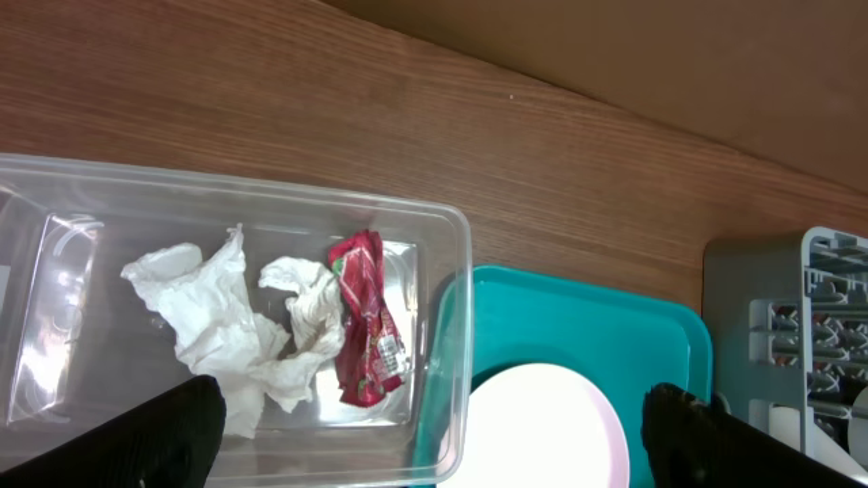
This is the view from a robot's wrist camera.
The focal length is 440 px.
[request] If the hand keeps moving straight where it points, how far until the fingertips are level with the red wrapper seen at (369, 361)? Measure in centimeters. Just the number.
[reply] 19.7
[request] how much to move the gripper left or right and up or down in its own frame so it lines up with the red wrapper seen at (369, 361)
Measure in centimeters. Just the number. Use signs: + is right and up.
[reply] -5.2, -16.0
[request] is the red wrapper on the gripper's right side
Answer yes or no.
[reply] No
